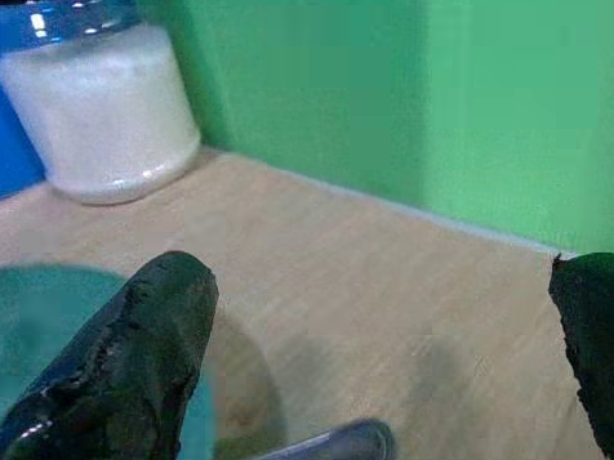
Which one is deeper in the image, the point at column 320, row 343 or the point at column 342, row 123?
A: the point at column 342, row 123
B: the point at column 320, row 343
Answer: A
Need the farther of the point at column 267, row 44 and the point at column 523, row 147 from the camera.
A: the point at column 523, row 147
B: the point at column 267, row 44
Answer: B
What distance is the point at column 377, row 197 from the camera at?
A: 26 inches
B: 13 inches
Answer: B
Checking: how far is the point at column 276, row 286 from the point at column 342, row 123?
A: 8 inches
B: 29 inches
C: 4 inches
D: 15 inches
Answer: C
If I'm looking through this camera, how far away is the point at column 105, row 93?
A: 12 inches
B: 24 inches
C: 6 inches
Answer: A
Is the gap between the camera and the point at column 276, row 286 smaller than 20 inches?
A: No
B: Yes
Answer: B
